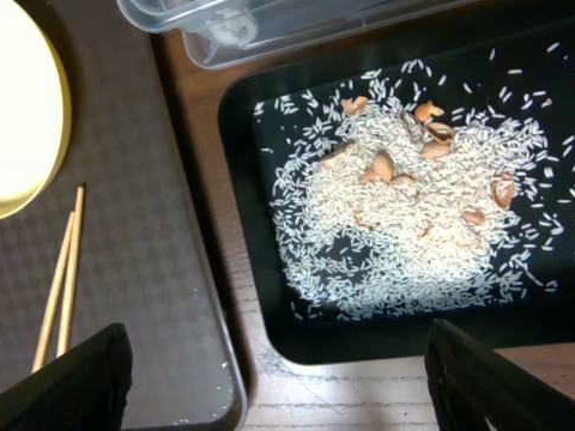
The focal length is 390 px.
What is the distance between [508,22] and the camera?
229 millimetres

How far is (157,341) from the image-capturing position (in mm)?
318

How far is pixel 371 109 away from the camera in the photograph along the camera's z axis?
0.256 m

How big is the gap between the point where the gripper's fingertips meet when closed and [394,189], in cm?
18.8

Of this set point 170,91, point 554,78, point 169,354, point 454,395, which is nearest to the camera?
point 454,395

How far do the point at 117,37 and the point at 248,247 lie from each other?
18.4 cm

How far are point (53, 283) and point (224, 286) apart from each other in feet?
0.518

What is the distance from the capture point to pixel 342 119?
0.856ft

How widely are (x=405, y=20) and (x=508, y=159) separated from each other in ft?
0.352

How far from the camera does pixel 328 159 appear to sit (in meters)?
0.266

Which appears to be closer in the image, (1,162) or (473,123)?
(473,123)

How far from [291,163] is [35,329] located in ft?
0.917

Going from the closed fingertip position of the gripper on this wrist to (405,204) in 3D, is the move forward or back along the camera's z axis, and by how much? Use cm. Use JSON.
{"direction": "forward", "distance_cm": 16.5}

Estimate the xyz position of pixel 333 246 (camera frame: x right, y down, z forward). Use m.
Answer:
(0.032, 0.021, 0.276)

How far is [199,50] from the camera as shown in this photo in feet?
0.886

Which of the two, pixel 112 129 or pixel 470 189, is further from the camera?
pixel 112 129

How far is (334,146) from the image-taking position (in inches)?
10.40

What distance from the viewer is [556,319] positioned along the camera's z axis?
24.2 cm

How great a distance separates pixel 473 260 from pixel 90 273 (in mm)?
295

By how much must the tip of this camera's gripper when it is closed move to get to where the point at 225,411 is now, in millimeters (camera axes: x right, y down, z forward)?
(-46, 125, 220)

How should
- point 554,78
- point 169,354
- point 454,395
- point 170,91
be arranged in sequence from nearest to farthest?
point 454,395, point 554,78, point 170,91, point 169,354

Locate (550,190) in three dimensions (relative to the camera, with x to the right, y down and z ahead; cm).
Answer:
(16.1, -1.5, 24.4)

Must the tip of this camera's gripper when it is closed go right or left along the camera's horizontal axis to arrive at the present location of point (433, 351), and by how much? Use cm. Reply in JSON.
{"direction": "right", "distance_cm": 3.9}

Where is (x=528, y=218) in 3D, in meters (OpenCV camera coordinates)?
(0.151, 0.002, 0.248)

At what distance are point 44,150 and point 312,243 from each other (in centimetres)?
23.0

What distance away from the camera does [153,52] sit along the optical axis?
10.96 inches

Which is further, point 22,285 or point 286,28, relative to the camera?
point 22,285
